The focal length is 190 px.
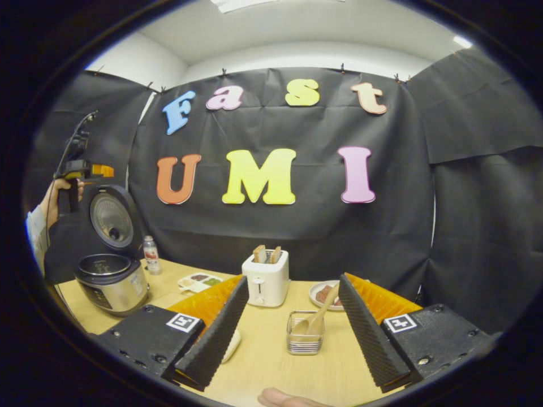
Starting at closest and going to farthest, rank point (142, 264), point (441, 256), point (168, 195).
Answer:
point (441, 256), point (142, 264), point (168, 195)

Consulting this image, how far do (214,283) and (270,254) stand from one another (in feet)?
0.872

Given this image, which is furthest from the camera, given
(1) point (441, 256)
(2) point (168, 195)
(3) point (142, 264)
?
(2) point (168, 195)

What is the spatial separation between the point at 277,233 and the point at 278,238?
2.4 centimetres

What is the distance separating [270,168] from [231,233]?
0.399 m

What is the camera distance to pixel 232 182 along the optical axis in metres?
0.884

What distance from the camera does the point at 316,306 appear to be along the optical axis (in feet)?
1.554

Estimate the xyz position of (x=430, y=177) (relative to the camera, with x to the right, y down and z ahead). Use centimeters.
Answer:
(81.5, -16.5, 67.2)

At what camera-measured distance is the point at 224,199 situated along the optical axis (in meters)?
0.881

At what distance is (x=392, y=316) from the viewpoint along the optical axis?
0.211 ft

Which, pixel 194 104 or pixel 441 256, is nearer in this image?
pixel 441 256

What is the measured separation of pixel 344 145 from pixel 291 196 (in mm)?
390

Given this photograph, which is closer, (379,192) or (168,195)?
(379,192)

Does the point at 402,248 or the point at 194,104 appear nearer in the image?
the point at 402,248

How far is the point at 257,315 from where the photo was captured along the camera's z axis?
436 mm

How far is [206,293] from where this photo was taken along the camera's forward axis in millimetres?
109

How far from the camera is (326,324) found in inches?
14.50

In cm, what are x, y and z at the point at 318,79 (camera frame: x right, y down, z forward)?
(25.7, -85.9, 84.0)

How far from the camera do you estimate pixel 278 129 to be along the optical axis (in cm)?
86.9

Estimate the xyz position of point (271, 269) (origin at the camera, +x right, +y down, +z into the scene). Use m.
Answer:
(-0.003, 0.212, 0.485)

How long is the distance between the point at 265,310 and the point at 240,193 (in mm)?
600

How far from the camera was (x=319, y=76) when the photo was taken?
83.8cm

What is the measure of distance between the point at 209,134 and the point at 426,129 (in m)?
1.223
